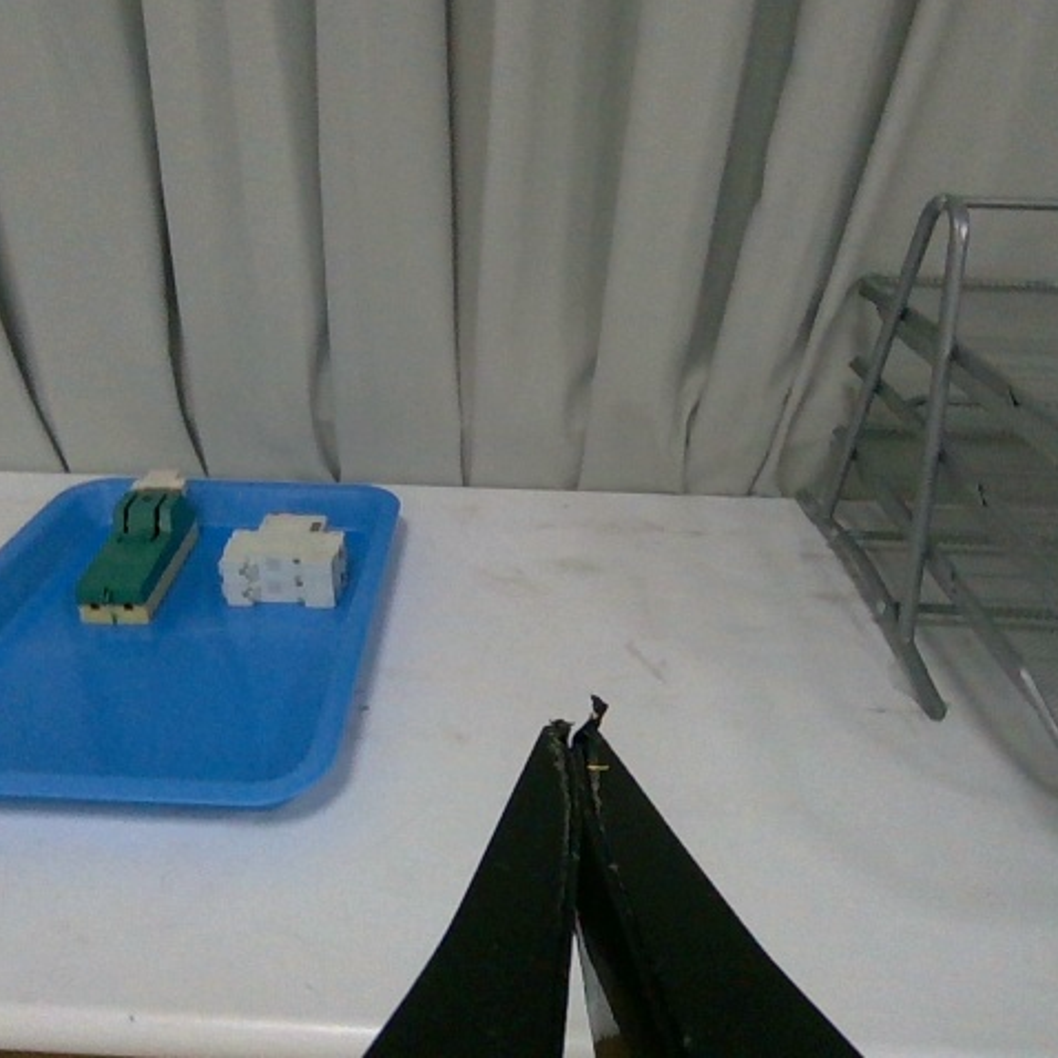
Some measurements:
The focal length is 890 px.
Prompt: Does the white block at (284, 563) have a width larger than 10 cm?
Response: No.

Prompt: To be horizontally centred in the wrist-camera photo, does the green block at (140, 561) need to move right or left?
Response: Right.

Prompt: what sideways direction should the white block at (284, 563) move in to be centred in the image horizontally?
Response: Right.

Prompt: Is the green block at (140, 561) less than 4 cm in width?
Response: No.

